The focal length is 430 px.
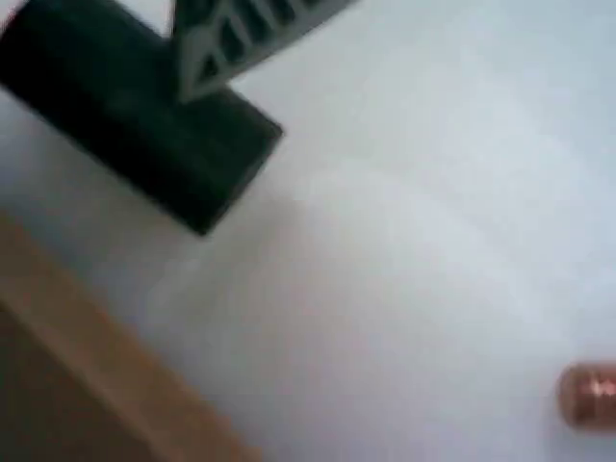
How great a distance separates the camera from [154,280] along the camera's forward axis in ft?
0.49

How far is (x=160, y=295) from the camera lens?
0.15 metres

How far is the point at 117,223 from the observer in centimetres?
14.7

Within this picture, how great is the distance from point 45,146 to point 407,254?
127 millimetres

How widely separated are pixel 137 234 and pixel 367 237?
79 millimetres

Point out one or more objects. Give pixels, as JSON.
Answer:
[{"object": "black sleeve", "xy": [134, 115]}]

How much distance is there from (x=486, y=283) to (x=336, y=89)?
8.7 centimetres

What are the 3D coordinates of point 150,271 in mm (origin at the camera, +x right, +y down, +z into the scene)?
(-57, 14, 149)

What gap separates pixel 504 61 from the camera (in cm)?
15.3

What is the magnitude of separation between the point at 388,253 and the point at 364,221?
0.01 metres

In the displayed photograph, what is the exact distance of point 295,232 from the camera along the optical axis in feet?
0.50

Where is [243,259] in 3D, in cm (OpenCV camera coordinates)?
(-2.6, 1.0, 15.1)

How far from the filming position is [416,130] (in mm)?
152

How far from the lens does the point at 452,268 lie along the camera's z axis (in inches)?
6.14

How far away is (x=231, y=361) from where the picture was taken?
152mm
